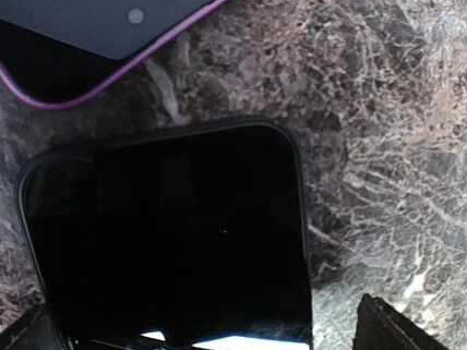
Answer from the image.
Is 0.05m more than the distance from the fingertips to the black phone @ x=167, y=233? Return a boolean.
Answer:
true
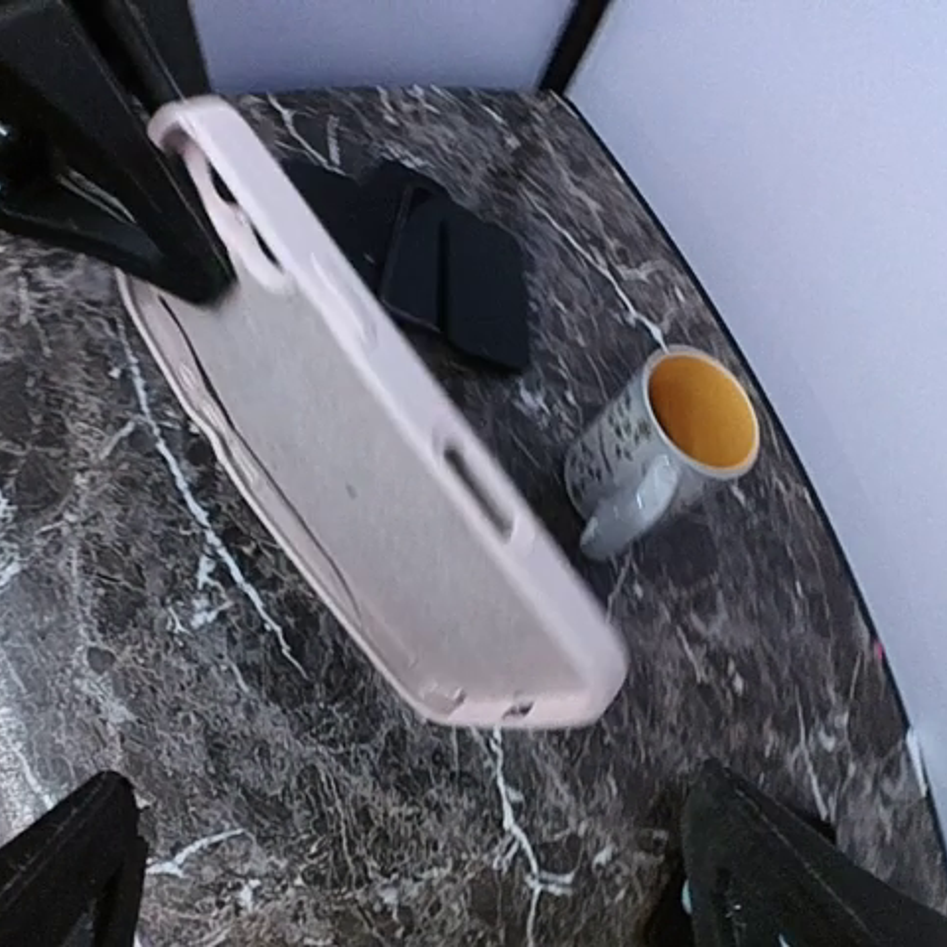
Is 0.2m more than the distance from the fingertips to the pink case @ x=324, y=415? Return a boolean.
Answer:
true
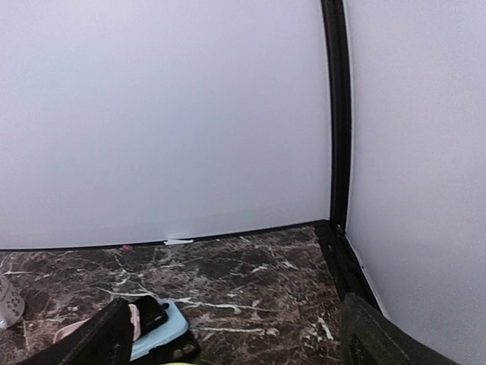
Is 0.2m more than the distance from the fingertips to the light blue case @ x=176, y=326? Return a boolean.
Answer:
false
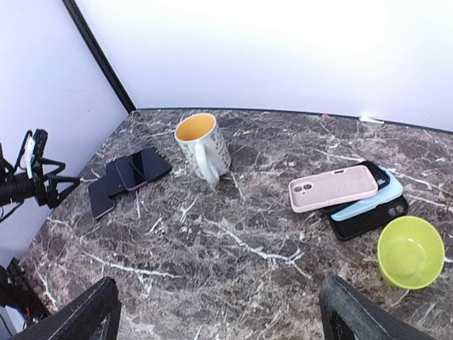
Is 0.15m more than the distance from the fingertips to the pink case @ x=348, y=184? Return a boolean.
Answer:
false
